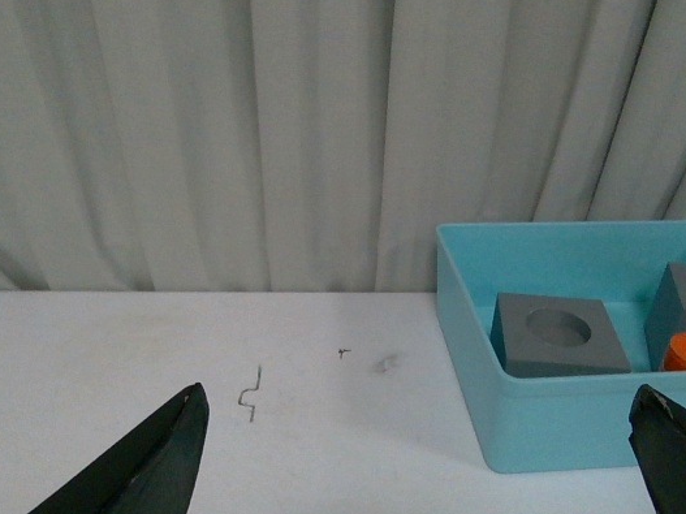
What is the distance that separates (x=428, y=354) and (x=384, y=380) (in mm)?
59

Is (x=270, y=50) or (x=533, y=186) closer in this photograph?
(x=270, y=50)

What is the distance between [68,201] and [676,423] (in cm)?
57.3

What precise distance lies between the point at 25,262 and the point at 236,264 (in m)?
0.244

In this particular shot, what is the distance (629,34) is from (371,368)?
1.246 ft

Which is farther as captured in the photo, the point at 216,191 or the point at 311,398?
the point at 216,191

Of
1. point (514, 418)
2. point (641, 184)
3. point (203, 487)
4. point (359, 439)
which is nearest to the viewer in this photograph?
point (514, 418)

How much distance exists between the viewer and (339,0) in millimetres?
439

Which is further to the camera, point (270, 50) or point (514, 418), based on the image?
point (270, 50)

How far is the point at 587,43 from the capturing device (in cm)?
44.9

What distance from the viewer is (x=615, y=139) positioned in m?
0.506

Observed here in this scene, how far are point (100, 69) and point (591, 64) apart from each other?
17.31 inches

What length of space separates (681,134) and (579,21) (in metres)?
0.158

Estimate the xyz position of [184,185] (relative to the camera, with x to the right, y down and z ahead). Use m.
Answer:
(-0.158, -0.071, 0.527)

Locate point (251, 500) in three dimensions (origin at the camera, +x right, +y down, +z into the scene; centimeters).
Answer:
(-6.6, 17.8, 37.2)

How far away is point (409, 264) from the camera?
0.585m

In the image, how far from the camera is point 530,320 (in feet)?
1.375

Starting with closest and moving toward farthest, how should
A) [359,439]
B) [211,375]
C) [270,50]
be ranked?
[359,439] → [270,50] → [211,375]

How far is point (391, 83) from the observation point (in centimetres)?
46.7

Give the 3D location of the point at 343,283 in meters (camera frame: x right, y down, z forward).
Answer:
(0.000, 0.031, 0.610)

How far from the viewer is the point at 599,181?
0.534 metres

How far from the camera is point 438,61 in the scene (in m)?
0.455

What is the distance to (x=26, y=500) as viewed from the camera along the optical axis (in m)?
0.377
